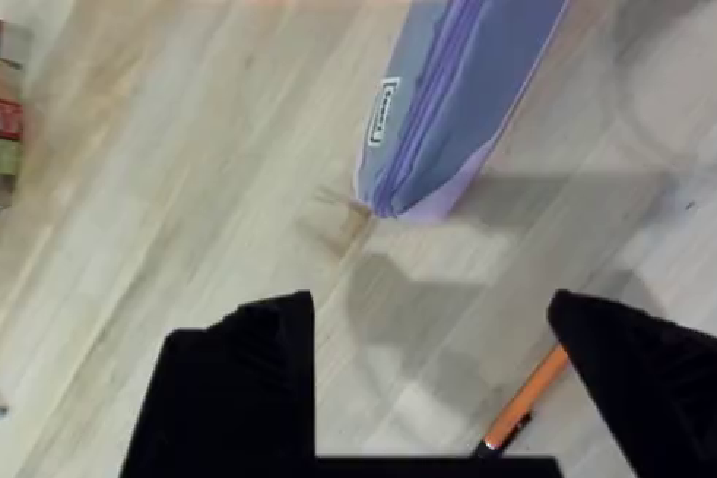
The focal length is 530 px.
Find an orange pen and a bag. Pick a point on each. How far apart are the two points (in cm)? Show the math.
Orange pen: pixel (523, 401), depth ≈ 34.0 cm
Bag: pixel (454, 103), depth ≈ 26.8 cm
Offset in the image plane ≈ 18.0 cm
Depth offset = 34.0 - 26.8 = 7.2 cm
Distance = √(offset in the image plane² + depth offset²) = √(18.0² + 7.2²) = 19.4 cm
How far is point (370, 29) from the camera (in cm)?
37.1
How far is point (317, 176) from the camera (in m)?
0.388
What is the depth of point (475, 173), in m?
0.340
